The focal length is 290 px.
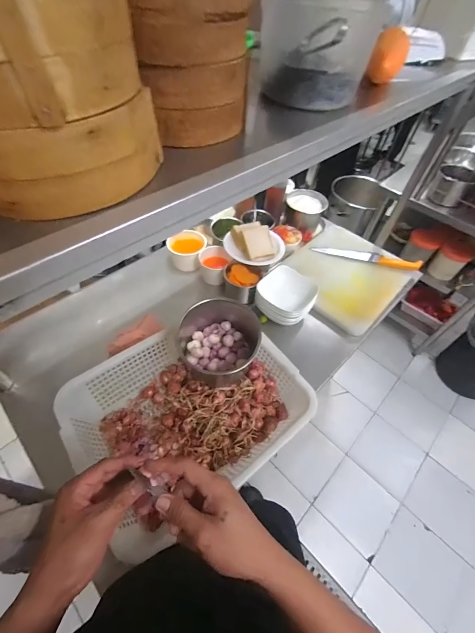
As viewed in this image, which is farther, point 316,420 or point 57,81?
point 316,420

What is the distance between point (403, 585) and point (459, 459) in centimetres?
65.3

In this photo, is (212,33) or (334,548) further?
(334,548)

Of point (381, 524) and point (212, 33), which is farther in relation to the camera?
point (381, 524)

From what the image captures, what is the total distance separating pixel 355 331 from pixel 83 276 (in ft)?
2.631

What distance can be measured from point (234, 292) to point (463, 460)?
1527 millimetres

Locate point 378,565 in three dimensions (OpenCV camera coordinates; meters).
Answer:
(0.593, 1.049, 1.208)

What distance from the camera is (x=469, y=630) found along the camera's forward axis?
109.0cm

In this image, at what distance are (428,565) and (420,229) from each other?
1.484 meters

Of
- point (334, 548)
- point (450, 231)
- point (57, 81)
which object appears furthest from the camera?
point (450, 231)

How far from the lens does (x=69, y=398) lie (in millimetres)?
563

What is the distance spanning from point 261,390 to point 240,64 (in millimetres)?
561

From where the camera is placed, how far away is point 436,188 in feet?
4.118

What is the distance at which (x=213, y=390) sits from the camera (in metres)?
0.641

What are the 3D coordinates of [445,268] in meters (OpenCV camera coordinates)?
(1.036, -0.240, 1.428)

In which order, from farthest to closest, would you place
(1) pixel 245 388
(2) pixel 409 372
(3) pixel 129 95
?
(2) pixel 409 372
(1) pixel 245 388
(3) pixel 129 95

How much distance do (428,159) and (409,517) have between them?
4.604 ft

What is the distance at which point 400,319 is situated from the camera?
1.815m

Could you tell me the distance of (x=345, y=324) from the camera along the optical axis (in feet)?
2.873

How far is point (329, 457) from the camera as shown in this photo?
57.21 inches

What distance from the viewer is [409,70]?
539 millimetres

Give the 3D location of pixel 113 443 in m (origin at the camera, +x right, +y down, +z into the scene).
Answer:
(-0.260, 0.268, 0.603)

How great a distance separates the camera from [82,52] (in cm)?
15.1
